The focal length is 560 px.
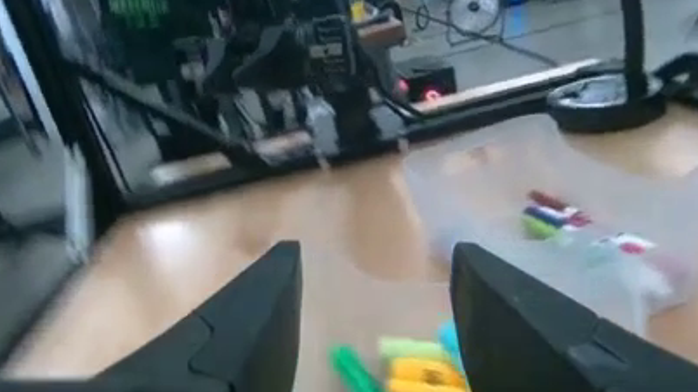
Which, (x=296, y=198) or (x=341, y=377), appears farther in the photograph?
(x=296, y=198)

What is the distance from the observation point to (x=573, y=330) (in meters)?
0.072

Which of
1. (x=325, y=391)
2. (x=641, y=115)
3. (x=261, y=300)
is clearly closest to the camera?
(x=261, y=300)

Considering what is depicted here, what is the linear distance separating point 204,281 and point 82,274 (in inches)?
7.39

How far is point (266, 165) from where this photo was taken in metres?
0.771

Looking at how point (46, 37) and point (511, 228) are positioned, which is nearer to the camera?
point (511, 228)

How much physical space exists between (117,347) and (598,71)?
0.670 metres

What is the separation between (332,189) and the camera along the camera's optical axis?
686 millimetres

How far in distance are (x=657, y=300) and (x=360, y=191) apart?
354mm

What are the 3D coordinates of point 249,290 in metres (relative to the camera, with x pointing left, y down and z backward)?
(0.015, 0.014, -0.084)

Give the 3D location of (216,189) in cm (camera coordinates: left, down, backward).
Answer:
(18.7, -0.9, -78.7)

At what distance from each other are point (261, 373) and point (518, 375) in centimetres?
3.7

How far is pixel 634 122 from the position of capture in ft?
2.100

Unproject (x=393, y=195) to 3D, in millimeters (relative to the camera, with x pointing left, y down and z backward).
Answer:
(-48, -1, -626)

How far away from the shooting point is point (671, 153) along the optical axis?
1.830 ft

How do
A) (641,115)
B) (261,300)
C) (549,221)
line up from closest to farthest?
1. (261,300)
2. (549,221)
3. (641,115)

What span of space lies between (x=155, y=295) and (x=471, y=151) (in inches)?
13.17

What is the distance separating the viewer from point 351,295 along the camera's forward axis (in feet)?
1.512

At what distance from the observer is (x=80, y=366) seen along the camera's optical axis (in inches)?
18.28

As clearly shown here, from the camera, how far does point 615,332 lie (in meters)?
0.071

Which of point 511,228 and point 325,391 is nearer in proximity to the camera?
point 325,391

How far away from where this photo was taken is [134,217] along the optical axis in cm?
77.6

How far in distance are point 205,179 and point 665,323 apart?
23.54 inches
